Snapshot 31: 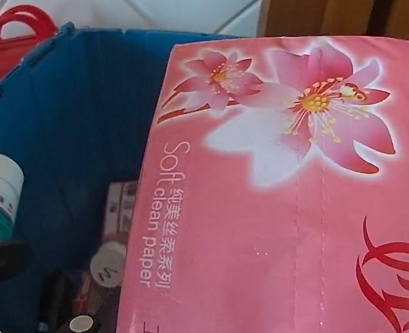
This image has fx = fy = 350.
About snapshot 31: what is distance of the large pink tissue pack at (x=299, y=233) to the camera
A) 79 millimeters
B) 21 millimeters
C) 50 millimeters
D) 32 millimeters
A
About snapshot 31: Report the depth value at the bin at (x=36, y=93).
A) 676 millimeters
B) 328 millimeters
B
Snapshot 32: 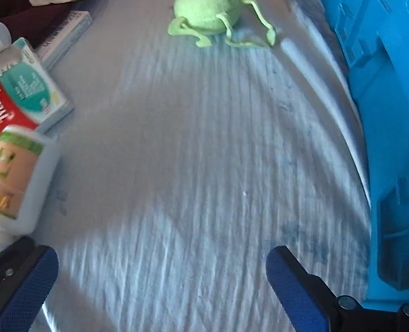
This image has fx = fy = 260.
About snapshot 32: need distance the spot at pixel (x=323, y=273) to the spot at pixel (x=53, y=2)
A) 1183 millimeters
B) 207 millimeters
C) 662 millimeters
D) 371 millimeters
D
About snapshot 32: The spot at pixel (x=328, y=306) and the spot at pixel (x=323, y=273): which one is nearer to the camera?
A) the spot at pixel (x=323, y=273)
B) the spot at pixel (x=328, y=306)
B
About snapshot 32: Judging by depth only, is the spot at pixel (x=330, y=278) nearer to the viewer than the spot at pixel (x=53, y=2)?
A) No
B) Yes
B
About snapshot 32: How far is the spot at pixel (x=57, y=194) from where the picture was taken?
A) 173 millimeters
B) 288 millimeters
A
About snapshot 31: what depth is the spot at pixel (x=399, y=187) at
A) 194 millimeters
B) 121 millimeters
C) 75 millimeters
C
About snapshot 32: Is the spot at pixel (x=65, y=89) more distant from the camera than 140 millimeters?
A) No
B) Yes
B
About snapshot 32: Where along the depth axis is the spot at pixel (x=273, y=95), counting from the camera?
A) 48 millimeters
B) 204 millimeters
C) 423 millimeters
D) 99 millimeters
B
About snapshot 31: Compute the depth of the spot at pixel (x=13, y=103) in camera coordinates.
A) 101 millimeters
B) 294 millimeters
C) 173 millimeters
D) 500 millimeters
B
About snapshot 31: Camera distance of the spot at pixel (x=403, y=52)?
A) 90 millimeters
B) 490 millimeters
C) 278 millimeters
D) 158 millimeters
A
